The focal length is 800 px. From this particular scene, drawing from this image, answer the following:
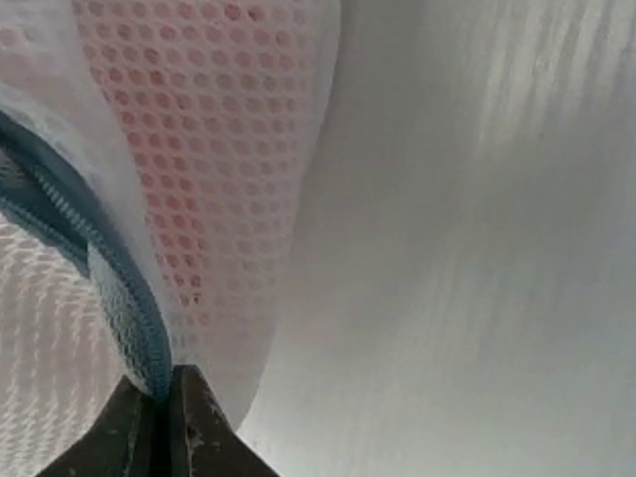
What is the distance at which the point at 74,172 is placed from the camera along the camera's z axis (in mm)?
110

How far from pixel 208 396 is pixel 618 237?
9.7 centimetres

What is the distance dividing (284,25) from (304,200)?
57 millimetres

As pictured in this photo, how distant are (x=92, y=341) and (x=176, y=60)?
0.06 metres

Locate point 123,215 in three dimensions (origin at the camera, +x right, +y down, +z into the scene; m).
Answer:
(-0.028, -0.003, 0.114)

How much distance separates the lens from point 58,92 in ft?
0.38

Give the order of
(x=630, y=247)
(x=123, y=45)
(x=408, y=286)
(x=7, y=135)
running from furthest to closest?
(x=408, y=286)
(x=630, y=247)
(x=123, y=45)
(x=7, y=135)

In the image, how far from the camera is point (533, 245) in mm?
182

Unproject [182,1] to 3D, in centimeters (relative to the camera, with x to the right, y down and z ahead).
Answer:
(-2.5, -4.4, 14.9)

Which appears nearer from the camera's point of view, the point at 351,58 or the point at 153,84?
the point at 153,84

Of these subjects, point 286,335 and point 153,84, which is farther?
point 286,335

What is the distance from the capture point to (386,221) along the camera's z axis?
7.71 inches

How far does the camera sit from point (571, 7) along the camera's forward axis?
6.50 inches

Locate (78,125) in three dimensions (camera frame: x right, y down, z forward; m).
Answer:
(-0.035, -0.017, 0.115)

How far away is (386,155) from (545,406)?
68 mm

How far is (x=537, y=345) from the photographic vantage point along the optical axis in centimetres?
18.8

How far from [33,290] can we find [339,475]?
0.13 meters

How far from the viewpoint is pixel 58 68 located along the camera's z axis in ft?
0.39

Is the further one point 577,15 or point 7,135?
point 577,15

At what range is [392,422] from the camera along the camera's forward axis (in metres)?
0.21

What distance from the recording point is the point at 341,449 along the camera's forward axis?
221 millimetres

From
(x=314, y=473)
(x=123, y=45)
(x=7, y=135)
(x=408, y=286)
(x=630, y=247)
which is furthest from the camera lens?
(x=314, y=473)
